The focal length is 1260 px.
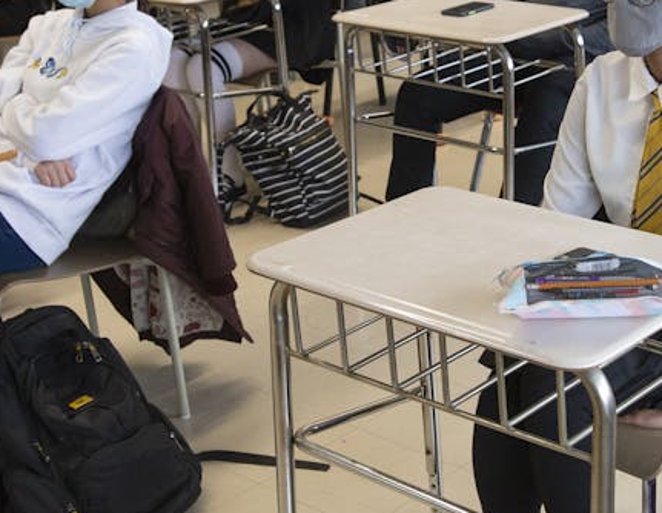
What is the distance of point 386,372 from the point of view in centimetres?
283

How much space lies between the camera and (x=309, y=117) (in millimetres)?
3886

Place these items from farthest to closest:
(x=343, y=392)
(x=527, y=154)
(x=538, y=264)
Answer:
(x=527, y=154), (x=343, y=392), (x=538, y=264)

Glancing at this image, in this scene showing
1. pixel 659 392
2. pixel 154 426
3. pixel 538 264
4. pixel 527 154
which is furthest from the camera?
pixel 527 154

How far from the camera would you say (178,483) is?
2302 mm

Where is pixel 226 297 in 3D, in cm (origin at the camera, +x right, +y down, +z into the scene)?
(-21, 8, 250)

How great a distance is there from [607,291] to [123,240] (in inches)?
52.9

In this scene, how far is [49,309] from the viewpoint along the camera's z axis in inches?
93.3

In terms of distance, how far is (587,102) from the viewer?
1902mm

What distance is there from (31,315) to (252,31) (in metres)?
1.97

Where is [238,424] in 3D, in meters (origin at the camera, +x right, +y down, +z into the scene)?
(-0.20, 0.36, 2.69)

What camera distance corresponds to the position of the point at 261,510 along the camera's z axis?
92.7 inches

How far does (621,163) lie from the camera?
6.10 ft

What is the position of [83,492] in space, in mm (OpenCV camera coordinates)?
(-431, 411, 2194)

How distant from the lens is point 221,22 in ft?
13.6

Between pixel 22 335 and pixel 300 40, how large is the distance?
2.14 m

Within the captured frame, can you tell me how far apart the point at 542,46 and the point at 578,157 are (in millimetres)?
1527

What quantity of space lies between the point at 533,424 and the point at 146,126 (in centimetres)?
105

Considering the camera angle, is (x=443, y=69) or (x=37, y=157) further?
(x=443, y=69)

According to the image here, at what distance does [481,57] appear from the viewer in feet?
12.0

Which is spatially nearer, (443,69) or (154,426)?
(154,426)

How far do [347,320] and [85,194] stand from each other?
95 cm
